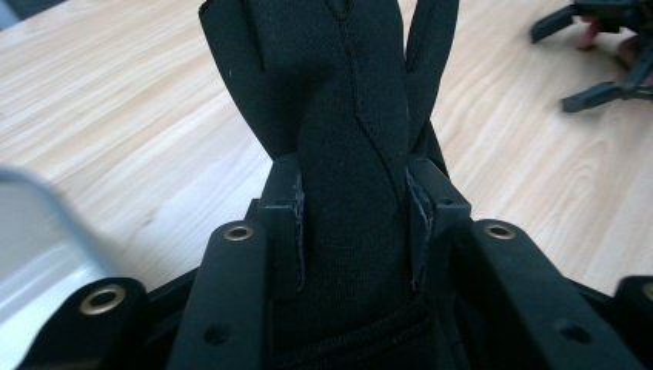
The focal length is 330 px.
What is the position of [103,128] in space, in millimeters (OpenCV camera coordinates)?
(-185, -47, 278)

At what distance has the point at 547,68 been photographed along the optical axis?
365mm

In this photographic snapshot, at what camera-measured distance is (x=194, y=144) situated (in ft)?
0.920

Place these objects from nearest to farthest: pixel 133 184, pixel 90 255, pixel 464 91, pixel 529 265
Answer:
pixel 529 265 < pixel 90 255 < pixel 133 184 < pixel 464 91

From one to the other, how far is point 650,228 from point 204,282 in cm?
38.0

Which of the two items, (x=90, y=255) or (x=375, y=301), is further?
(x=90, y=255)

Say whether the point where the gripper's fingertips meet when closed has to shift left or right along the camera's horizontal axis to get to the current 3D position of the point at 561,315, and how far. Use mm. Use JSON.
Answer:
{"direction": "right", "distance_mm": 27}

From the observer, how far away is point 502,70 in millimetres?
356

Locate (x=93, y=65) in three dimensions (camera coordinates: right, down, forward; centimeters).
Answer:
(-21.5, -11.0, 30.7)

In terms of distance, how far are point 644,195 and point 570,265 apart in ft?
0.381

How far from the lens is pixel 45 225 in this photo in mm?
229

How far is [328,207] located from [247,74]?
47 mm

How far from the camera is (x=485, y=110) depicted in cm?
32.8

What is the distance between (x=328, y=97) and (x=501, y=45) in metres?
0.369

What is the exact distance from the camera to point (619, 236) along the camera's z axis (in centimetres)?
28.1

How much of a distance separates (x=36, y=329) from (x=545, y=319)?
275mm

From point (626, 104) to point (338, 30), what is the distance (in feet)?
1.372

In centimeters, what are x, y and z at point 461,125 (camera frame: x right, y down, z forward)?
(12.9, -5.6, 31.6)

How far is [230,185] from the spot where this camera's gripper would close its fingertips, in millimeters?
177

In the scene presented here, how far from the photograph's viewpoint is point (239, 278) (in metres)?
0.062

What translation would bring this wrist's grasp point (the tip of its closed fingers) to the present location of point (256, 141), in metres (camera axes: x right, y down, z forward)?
(-0.070, -0.044, 0.175)

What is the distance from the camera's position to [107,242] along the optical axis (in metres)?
0.236

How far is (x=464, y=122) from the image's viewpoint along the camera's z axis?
31.7 cm

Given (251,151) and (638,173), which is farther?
(638,173)

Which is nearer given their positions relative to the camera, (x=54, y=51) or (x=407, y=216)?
(x=407, y=216)

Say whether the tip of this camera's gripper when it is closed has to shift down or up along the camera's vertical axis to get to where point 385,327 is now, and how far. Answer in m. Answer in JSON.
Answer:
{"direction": "down", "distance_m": 0.032}

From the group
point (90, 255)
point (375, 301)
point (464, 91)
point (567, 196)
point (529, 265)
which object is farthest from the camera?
point (464, 91)
